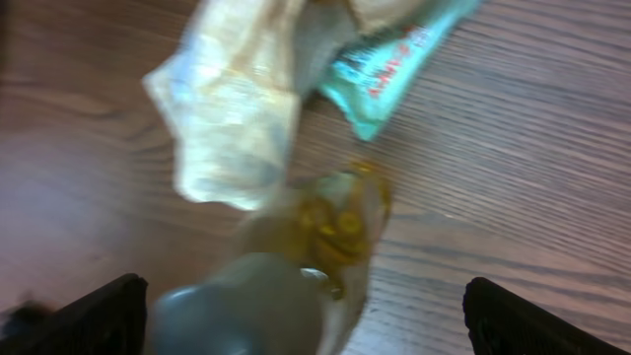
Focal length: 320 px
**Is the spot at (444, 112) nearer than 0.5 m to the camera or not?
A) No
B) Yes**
B

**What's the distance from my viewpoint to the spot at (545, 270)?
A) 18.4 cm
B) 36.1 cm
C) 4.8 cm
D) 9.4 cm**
A

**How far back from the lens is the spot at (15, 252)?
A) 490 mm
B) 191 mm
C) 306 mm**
C

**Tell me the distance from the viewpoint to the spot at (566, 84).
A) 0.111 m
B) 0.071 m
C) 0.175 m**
C

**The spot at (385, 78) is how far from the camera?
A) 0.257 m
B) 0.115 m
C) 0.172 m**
C

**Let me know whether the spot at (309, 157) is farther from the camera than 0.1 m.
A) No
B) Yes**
B

